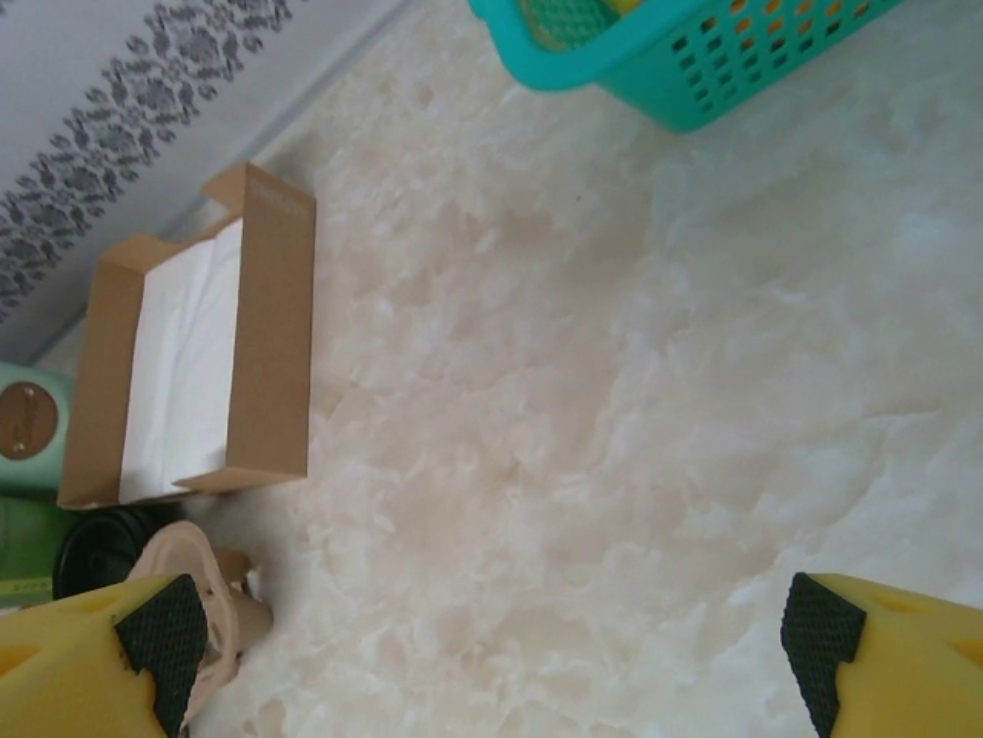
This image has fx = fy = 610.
Tell me how to nudge the arm so it's aiming right at the teal basket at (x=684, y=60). Answer in centimeters.
Answer: right: 7.4; up: 8.1
How far off is the teal basket from whoever took this picture (centimeters)?
Answer: 22.9
how far r the fingers from the shallow cardboard box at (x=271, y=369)
Answer in centimeters.
Answer: 31.5
